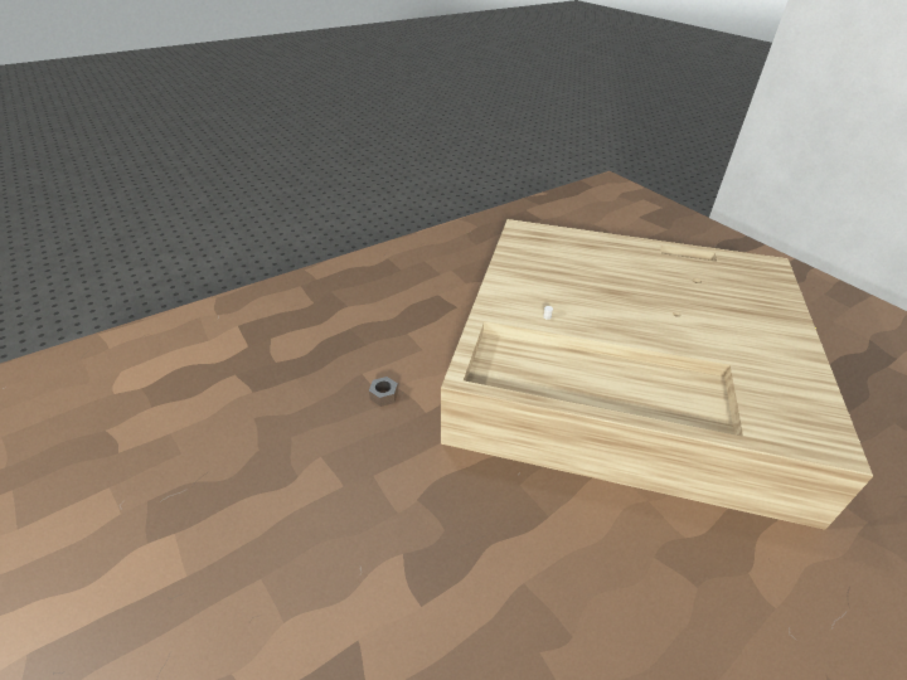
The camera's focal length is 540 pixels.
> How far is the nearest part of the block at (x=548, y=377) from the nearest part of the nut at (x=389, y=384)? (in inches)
1.4 in
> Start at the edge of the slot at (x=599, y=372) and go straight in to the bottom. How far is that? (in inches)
0.4 in
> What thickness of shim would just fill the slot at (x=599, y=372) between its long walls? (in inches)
2.1 in
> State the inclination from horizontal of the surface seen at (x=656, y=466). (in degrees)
90 degrees
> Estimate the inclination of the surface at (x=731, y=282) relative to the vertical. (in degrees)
90 degrees
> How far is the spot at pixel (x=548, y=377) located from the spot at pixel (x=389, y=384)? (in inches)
4.0 in
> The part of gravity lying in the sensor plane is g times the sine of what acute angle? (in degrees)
49 degrees
